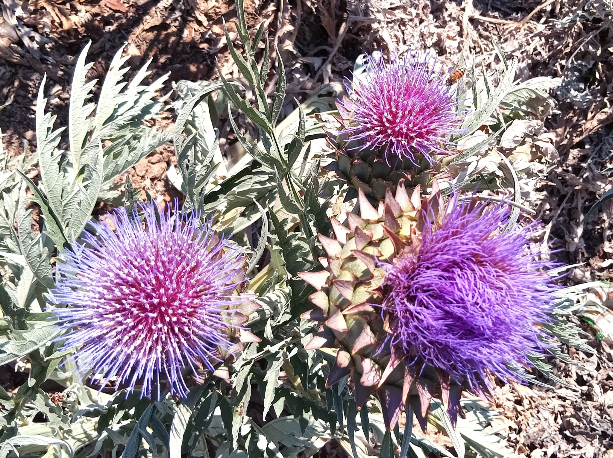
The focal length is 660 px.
Q: As seen in the photo, which lies farther from the camera: the spot at (124, 30) or the silvery green leaf at (49, 156)? Answer in JSON.
A: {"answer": "spot at (124, 30)"}
Q: From the camera, how far is the spiky purple floret at (149, 298), in m? Answer in JSON.
A: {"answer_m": 0.364}
Q: Can you tell how far the spot at (197, 321) is from the camera, in m? Answer in JSON.
A: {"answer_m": 0.360}
Q: Compute the depth of the spot at (389, 393) in camera coordinates. In m, please. Answer in JSON.
A: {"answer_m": 0.361}
